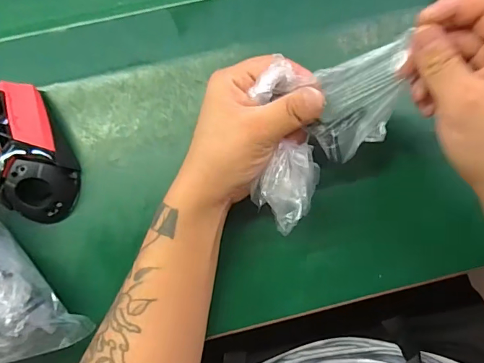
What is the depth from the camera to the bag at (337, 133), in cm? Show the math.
Opposite edges: (412, 30), (251, 195)
True size parallel to the image plane ≈ 17.0 cm
Size in the image = √((412 − 251)² + (195 − 30)²) = 231 px
Focal length ≈ 420 px
Depth = focal length × true size ÷ size in the image = 420 × 17.0 ÷ 231 = 30.9 cm
